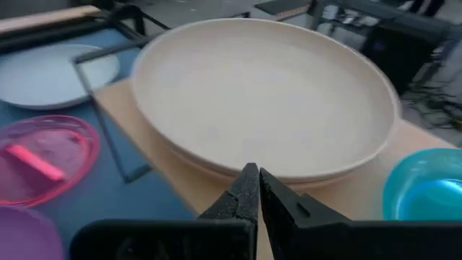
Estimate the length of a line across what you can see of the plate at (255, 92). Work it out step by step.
Actual size ≈ 18.0 cm
Opposite edges: (132, 81), (397, 118)
Size in the image = sqrt((397 - 132)^2 + (118 - 81)^2) = 268 px
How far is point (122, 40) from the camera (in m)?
0.56
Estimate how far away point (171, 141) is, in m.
0.14
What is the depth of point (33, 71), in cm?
43.3
